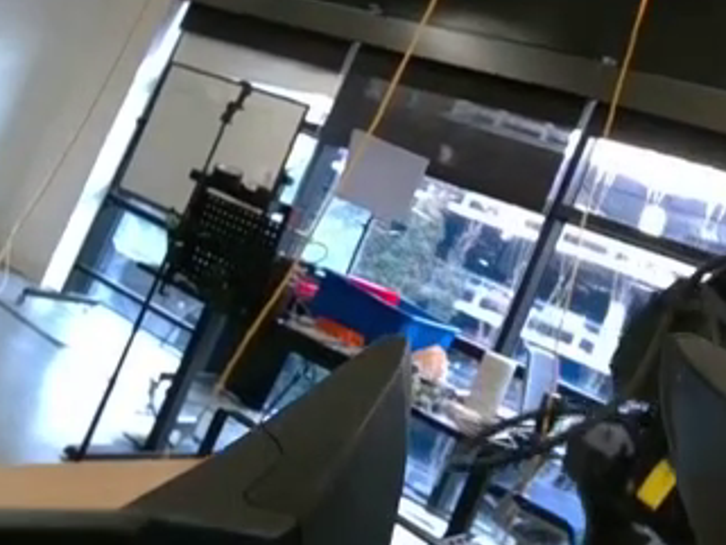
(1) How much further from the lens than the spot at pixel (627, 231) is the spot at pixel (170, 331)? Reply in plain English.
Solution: Close to 2.2 ft.
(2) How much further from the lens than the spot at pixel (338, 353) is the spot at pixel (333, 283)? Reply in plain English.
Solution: Close to 1.2 ft.
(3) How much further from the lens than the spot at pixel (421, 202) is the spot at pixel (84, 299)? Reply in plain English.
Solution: Close to 2.7 ft.
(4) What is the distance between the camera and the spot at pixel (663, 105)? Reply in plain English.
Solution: Its depth is about 10.6 ft.
